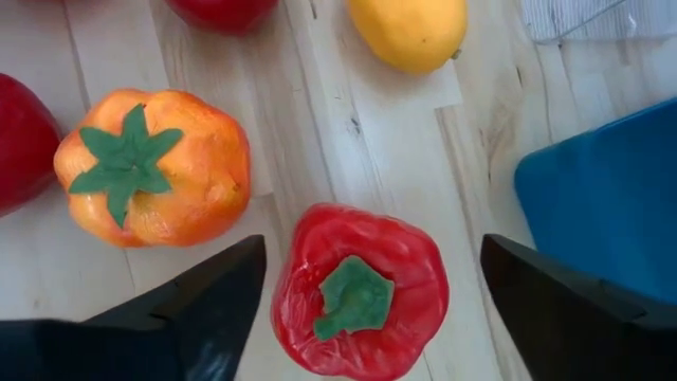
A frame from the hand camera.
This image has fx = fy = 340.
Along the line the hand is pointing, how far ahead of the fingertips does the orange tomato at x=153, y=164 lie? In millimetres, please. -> Approx. 35 mm.
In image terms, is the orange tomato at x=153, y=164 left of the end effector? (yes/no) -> Yes.
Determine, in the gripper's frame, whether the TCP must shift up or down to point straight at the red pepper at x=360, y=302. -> Down.
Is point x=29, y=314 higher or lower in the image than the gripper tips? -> Lower.
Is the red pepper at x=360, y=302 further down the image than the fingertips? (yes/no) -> Yes.
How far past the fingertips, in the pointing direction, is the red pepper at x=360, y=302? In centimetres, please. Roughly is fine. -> Approx. 1 cm.
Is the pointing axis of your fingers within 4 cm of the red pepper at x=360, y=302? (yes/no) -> Yes.
